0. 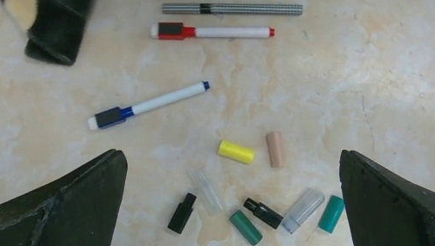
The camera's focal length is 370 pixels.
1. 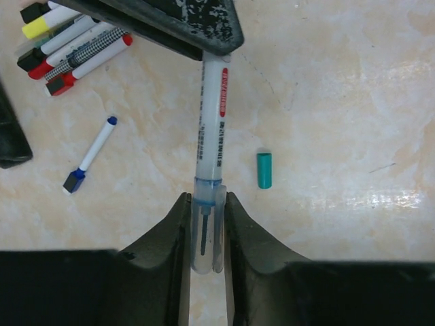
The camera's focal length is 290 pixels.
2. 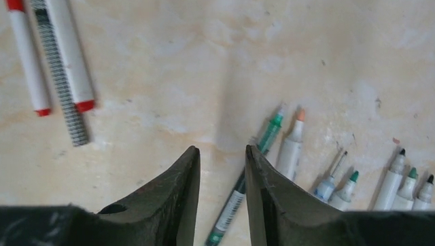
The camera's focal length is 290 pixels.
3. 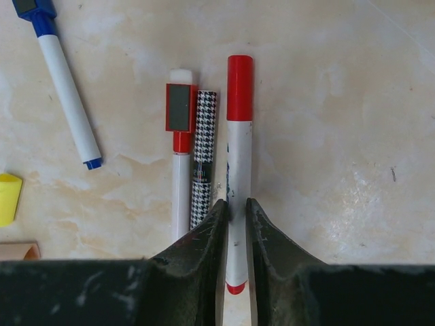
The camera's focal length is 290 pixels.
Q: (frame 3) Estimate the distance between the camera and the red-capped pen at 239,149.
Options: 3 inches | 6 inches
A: 6 inches
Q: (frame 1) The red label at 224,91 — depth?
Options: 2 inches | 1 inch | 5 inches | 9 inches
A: 5 inches
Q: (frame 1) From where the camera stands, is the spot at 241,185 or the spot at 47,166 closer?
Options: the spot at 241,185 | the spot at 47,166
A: the spot at 241,185
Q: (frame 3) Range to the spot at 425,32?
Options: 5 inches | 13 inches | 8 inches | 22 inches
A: 5 inches
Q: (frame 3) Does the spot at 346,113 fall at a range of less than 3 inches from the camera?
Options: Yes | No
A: No
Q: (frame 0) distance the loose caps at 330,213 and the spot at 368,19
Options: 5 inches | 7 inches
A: 7 inches
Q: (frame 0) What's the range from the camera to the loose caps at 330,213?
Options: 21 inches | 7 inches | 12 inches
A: 12 inches
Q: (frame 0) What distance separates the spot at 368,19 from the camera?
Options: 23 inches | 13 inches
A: 13 inches
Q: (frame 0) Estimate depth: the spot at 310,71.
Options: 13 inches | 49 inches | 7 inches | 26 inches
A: 13 inches
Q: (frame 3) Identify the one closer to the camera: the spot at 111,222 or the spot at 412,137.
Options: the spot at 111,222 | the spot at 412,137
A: the spot at 412,137
